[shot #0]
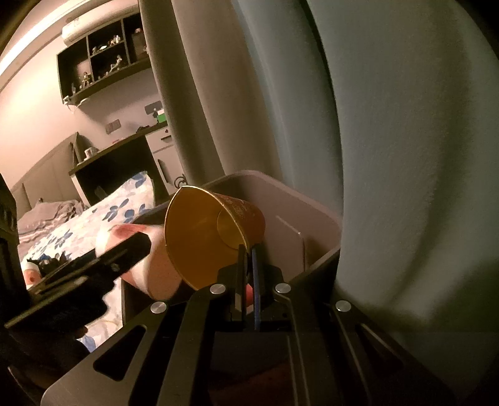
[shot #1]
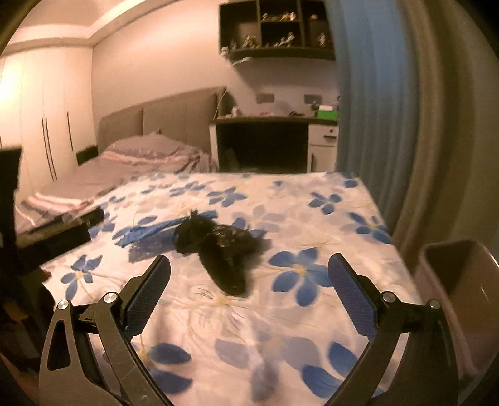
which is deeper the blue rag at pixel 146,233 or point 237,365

the blue rag at pixel 146,233

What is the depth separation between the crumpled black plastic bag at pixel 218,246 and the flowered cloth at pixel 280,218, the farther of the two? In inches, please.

5.6 in

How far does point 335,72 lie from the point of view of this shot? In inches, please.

55.4 in

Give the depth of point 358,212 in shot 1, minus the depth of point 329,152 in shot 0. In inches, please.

8.2 in

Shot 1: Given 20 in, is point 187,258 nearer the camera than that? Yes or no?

yes

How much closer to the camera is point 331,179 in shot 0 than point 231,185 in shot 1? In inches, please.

14.0 in

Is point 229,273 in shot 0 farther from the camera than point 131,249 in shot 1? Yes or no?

no

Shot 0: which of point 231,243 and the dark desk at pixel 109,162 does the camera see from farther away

the dark desk at pixel 109,162

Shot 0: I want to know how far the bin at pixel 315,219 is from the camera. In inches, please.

8.5 in

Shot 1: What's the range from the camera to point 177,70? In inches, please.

64.3 in

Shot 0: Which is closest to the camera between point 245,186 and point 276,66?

point 276,66

